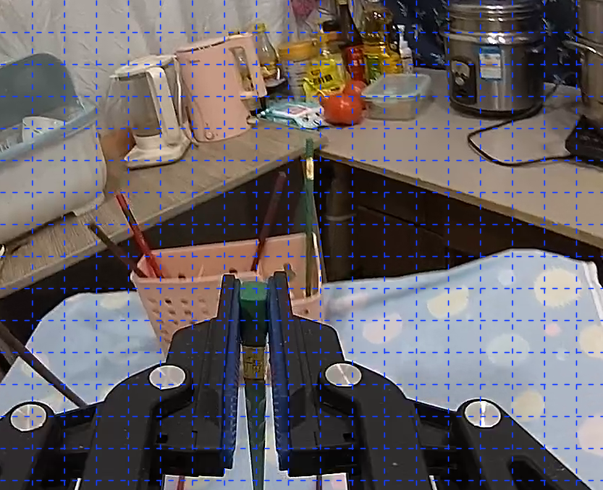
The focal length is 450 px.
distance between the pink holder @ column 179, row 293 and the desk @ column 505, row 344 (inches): 13.5
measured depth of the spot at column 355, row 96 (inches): 41.3
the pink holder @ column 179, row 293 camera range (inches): 16.9
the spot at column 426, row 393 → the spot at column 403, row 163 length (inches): 20.0
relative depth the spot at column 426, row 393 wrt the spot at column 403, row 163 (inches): -15.9
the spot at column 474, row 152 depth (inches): 32.3
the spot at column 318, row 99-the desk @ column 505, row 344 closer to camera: desk @ column 505, row 344
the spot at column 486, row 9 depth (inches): 31.7
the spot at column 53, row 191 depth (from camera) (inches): 28.6
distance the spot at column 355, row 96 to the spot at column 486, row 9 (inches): 15.2
